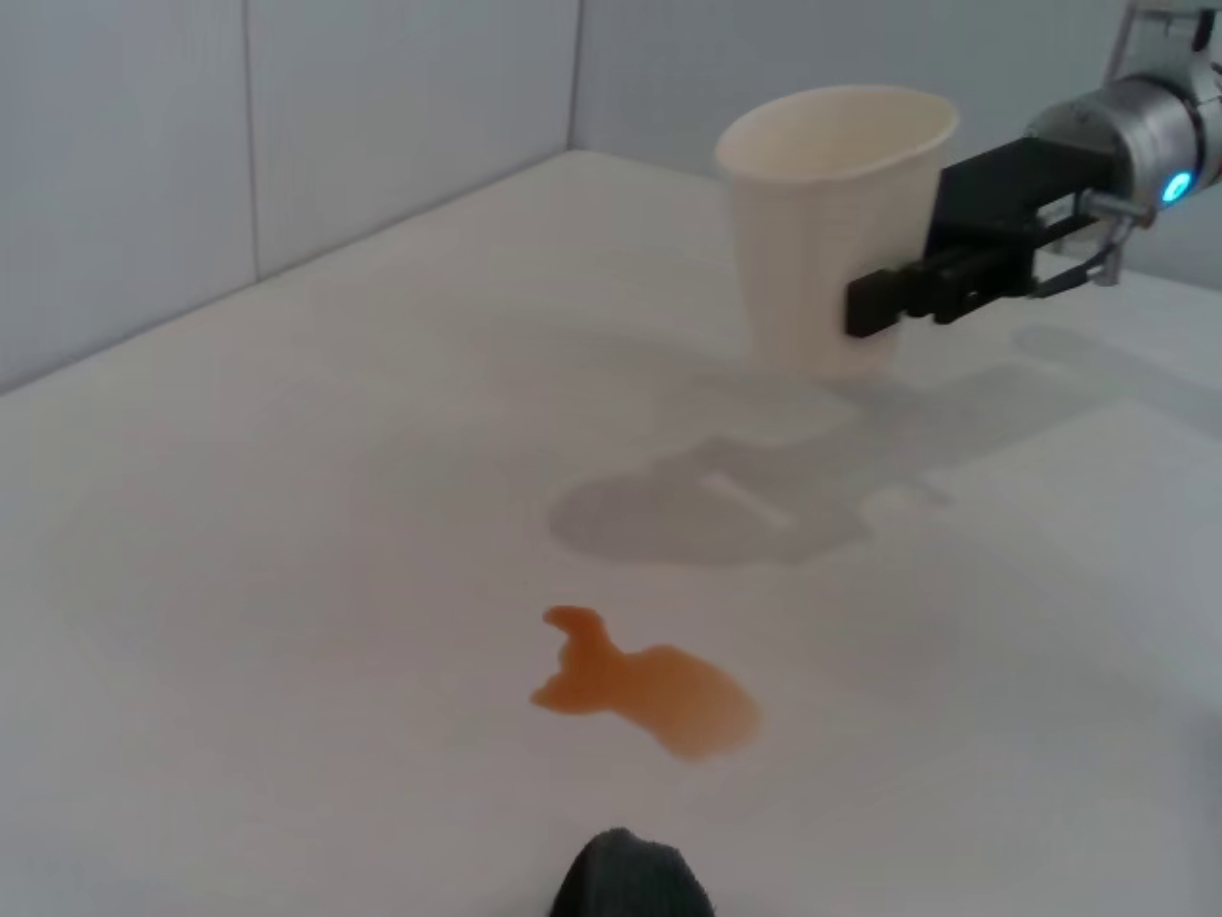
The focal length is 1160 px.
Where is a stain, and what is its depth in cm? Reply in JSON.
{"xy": [646, 688], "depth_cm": 39.9}
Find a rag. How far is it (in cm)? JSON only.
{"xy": [631, 877], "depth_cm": 28.9}
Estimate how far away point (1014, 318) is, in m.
0.736
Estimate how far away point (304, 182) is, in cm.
66.3
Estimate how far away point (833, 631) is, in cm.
43.8
